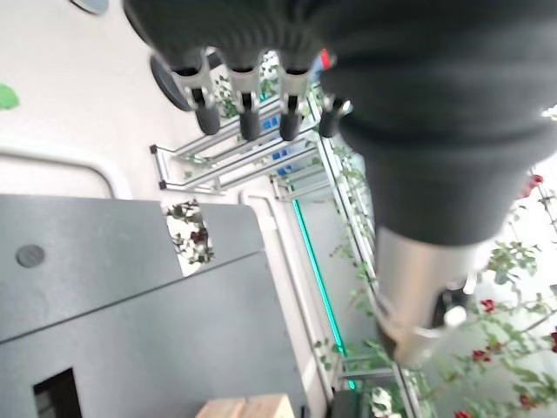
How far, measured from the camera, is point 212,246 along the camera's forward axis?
0.557 metres

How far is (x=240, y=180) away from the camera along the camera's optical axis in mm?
1647

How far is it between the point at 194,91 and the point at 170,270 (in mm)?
359

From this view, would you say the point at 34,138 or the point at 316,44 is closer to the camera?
the point at 316,44

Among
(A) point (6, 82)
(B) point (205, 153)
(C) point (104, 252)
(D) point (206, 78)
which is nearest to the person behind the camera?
(D) point (206, 78)

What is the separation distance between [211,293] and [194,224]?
0.135 metres

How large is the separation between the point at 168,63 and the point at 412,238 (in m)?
0.096

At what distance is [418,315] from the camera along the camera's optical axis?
0.280 ft

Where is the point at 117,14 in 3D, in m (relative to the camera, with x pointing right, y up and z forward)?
(-0.826, 1.037, 1.361)

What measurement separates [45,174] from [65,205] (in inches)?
24.40

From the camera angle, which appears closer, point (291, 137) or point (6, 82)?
point (291, 137)

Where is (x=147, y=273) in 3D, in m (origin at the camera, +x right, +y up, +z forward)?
(-0.196, -0.072, 0.392)

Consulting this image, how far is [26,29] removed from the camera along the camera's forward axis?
2.875ft

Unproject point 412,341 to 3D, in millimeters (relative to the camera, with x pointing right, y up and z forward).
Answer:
(45, -41, 95)

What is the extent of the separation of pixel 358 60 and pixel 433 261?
5.2 centimetres

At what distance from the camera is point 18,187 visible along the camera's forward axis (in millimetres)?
696

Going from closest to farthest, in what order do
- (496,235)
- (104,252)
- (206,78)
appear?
1. (496,235)
2. (206,78)
3. (104,252)

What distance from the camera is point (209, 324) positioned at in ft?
1.550

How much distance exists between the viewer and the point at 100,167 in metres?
0.906

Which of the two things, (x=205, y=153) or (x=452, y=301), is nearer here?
(x=452, y=301)

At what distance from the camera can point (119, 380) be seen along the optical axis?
31.0cm

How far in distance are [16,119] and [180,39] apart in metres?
1.005

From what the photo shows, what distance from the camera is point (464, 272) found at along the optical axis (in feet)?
0.240
